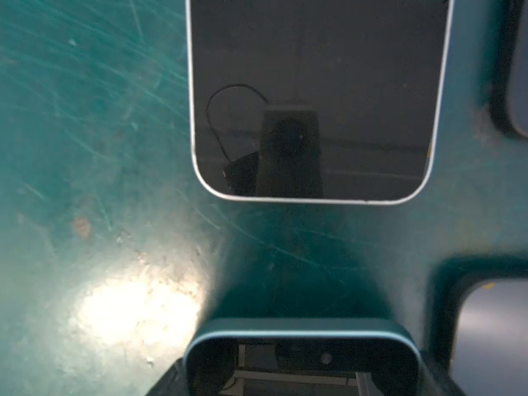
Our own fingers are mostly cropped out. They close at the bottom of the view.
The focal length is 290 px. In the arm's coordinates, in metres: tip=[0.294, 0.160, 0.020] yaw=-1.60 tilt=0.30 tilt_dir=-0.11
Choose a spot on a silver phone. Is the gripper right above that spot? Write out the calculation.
Silver phone: pixel (318, 85)
Where the gripper would land: (290, 371)
Gap right in the image ≈ 0.009 m
Gap up in the image ≈ 0.084 m
Image right, in the arm's axes = (cos(yaw), sin(yaw)) = (cos(-1.60), sin(-1.60)) = (-0.029, -1.000)
Image up, in the arm's axes = (-sin(yaw), cos(yaw)) = (1.000, -0.029)
Move = gap right × image right + gap up × image up = 0.009 × (-0.029, -1.000) + 0.084 × (1.000, -0.029) = (0.084, -0.011) m
Goal = tip + move = (0.294, 0.160) + (0.084, -0.011) = (0.378, 0.149) m
Distance to move = √(0.084² + (-0.011)²) = 0.085 m
Lined up (within 0.02 m)? 0.085 ≥ 0.02, so no
